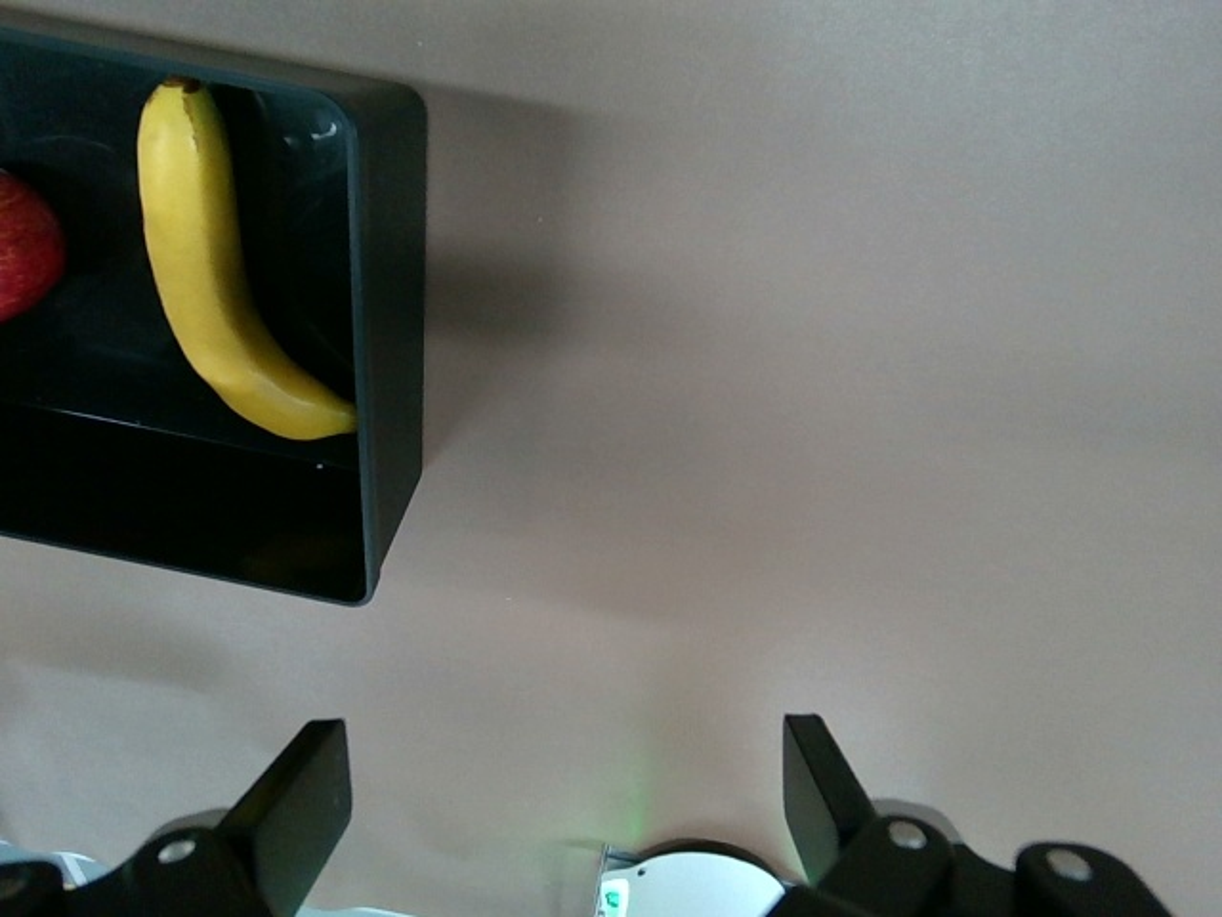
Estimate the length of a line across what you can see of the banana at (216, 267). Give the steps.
Physical size ≈ 17.0 cm
Edge pixels: (143, 107), (295, 439)
Size in pixels = √((295 - 143)² + (439 - 107)²) = 365 px
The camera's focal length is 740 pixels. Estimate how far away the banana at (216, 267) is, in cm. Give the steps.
Depth = focal length · physical size / size in pixels = 740 · 17.0 / 365 = 34.5 cm
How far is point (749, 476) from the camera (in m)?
0.421
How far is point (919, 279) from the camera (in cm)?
35.1
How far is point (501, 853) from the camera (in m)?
0.668
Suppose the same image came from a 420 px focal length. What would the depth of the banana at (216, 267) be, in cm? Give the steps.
Depth = focal length · physical size / size in pixels = 420 · 17.0 / 365 = 19.6 cm
